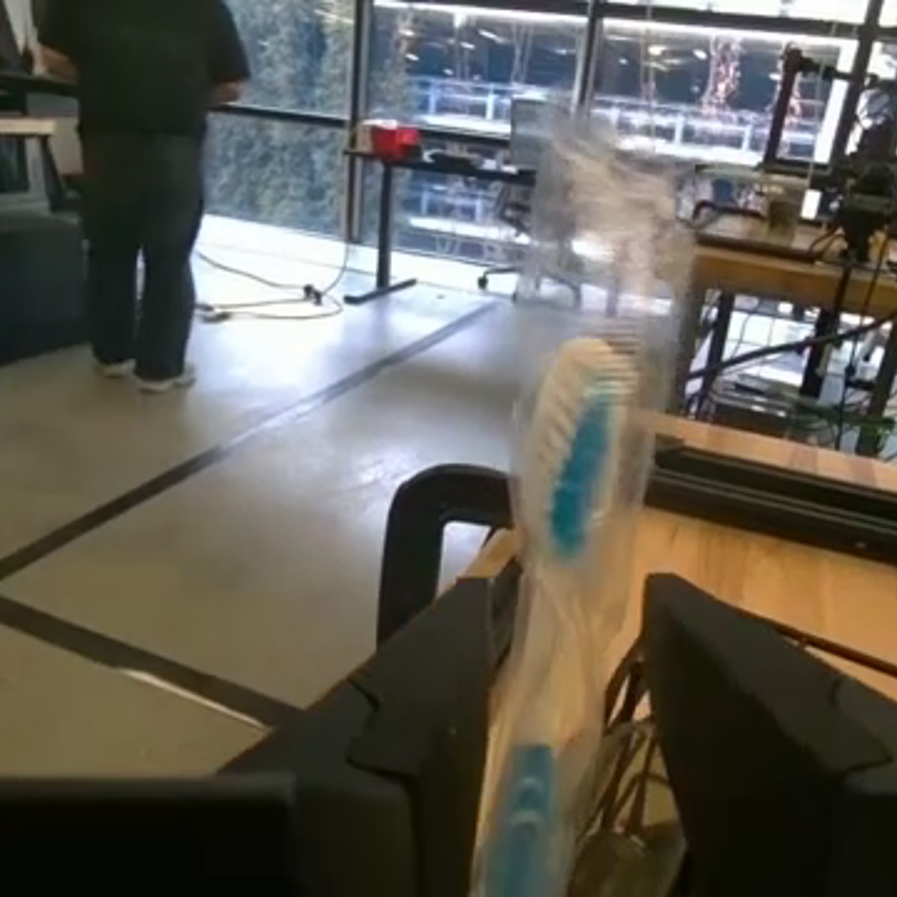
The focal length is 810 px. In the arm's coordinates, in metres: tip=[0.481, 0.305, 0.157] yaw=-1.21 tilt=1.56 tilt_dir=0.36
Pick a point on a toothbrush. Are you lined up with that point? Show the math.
Toothbrush: at (586, 387)
Going straight down, the gripper lands at: (575, 596)
Error right in the image ≈ -0.001 m
Error up in the image ≈ 0.005 m
Image right, in the arm's axes = (cos(yaw), sin(yaw)) = (cos(-1.21), sin(-1.21)) = (0.353, -0.936)
Image up, in the arm's axes = (-sin(yaw), cos(yaw)) = (0.936, 0.353)
Move = error right × image right + error up × image up = -0.001 × (0.353, -0.936) + 0.005 × (0.936, 0.353) = (0.004, 0.003) m
Target = tip + move = (0.481, 0.305) + (0.004, 0.003) = (0.485, 0.308) m
Distance to move = √(0.004² + 0.003²) = 0.005 m
Lined up (within 0.02 m)? 0.005 < 0.02, so yes
